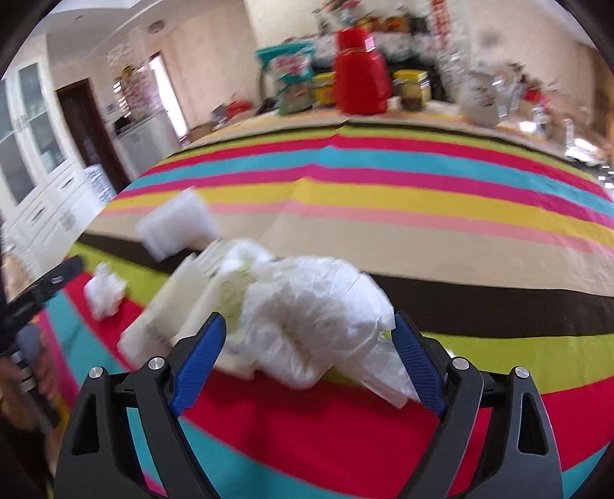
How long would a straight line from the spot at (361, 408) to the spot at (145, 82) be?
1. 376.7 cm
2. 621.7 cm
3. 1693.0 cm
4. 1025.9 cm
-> 1
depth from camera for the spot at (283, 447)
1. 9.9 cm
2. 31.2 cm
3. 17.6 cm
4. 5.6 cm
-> 1
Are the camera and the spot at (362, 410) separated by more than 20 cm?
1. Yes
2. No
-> 2
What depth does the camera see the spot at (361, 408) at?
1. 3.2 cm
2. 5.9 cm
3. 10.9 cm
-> 3
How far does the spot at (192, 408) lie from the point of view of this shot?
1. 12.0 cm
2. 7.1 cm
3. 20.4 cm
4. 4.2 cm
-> 1
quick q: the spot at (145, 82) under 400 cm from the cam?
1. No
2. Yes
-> 2
